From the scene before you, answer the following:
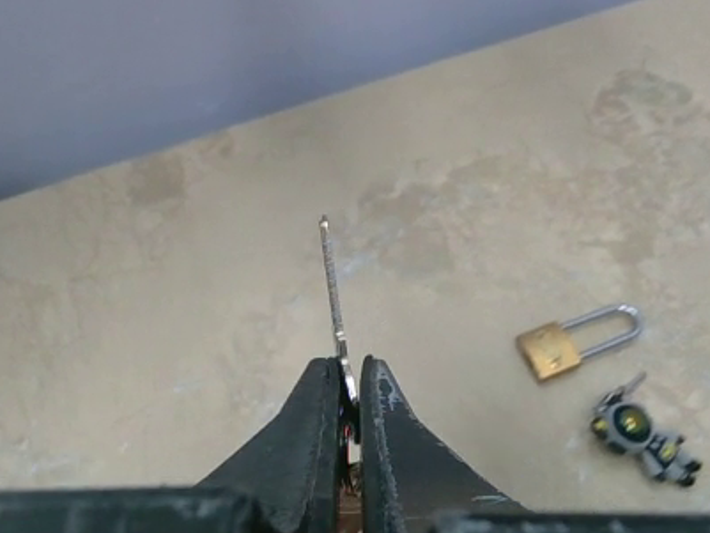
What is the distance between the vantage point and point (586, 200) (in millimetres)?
466

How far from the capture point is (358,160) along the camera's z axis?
50.1 cm

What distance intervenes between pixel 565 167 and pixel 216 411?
0.284 meters

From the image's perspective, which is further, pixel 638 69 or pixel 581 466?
pixel 638 69

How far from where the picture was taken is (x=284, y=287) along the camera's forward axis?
447mm

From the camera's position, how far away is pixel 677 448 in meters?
0.354

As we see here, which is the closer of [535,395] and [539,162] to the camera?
[535,395]

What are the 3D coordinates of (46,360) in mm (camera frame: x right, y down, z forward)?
(-192, 59, 431)

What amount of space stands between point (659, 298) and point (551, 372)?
3.55 inches

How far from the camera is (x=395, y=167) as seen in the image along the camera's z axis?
0.495 m

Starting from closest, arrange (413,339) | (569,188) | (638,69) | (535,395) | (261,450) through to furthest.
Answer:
(261,450) < (535,395) < (413,339) < (569,188) < (638,69)

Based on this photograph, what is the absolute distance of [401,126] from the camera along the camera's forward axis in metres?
0.517

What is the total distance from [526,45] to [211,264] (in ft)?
1.000

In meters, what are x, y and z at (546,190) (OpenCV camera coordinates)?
(0.129, -0.051, 0.473)

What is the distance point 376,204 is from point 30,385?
0.813ft

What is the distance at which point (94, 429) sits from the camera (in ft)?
1.321

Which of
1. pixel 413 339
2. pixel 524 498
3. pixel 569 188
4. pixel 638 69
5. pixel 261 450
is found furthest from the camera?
pixel 638 69

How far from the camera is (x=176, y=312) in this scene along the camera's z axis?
1.453 ft

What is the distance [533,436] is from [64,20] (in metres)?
0.395

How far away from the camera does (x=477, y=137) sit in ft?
1.660

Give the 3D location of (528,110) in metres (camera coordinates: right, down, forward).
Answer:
(0.128, -0.114, 0.516)

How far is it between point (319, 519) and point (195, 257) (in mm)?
411

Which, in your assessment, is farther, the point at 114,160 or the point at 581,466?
the point at 114,160
